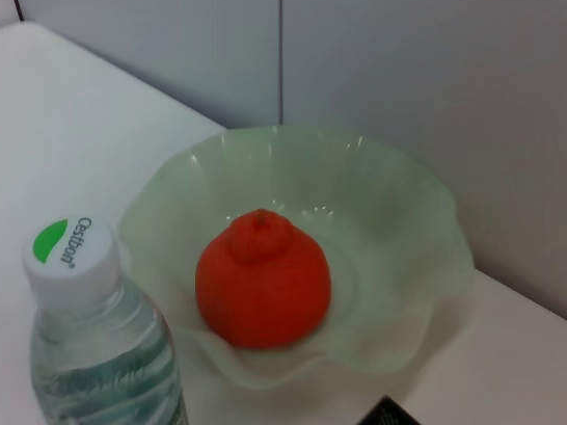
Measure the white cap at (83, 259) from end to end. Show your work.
Physical span ≈ 3.3 cm
Opposite edges: (29, 278), (117, 248)
Span in the image = sqrt((117 - 29)^2 + (278 - 248)^2) = 93 px
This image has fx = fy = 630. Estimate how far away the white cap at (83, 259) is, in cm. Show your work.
Distance from the camera = focal length * physical span / span in the image = 630 * 3.3 / 93 = 22.4 cm
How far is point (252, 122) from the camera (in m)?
0.570
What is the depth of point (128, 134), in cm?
58.8
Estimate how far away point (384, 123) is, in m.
0.459
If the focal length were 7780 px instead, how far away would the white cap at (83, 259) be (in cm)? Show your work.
Distance from the camera = focal length * physical span / span in the image = 7780 * 3.3 / 93 = 276.1 cm
